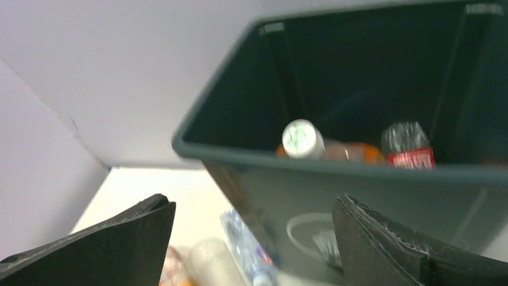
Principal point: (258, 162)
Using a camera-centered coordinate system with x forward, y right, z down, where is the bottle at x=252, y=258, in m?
(0.541, -0.009, 0.166)

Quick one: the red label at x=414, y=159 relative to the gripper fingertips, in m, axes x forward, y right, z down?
(0.298, 0.227, -0.023)

